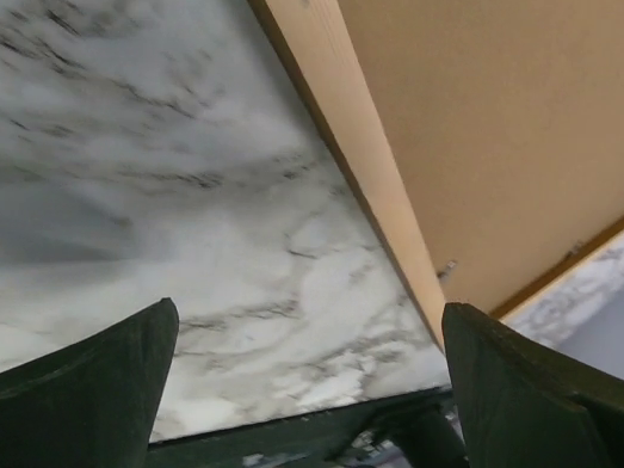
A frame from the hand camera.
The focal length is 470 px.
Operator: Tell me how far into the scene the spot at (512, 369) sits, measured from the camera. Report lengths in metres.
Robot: Approx. 0.090 metres.
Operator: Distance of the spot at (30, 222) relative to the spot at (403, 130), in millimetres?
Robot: Approx. 117 millimetres.
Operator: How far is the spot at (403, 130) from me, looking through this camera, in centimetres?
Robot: Approx. 15.9 centimetres.
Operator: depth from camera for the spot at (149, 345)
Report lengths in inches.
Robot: Approx. 4.9 inches.
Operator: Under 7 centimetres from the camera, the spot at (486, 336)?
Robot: No.
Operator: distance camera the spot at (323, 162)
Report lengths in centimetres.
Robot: Approx. 17.1 centimetres.
